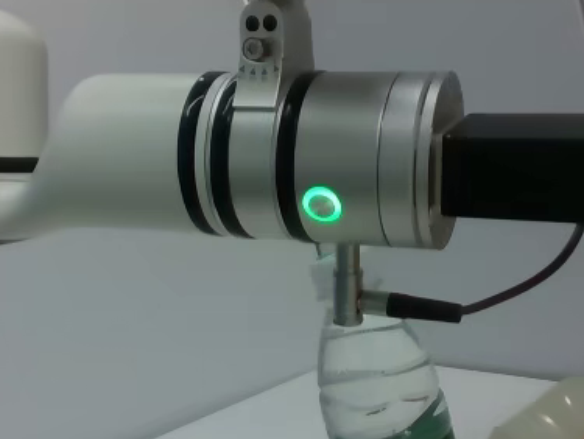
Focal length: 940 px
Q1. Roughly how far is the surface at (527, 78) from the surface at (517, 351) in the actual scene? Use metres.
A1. 0.226 metres or so.

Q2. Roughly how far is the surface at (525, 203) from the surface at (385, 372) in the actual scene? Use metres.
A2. 0.136 metres or so.

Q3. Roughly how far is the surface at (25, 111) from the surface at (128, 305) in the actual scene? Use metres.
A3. 0.511 metres or so.

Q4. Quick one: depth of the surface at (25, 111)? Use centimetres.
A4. 40.5 centimetres or so.

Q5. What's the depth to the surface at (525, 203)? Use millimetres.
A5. Somewhere near 337 millimetres.

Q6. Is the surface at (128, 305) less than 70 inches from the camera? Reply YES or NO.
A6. YES

